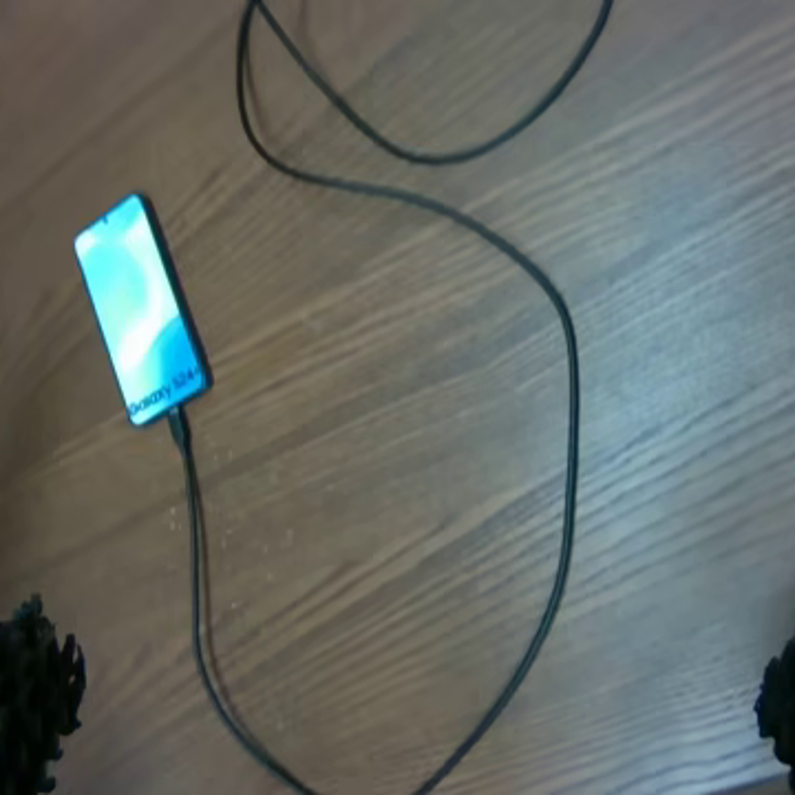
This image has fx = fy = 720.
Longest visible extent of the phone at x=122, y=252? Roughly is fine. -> ~16 centimetres
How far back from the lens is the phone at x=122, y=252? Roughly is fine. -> ~52 centimetres
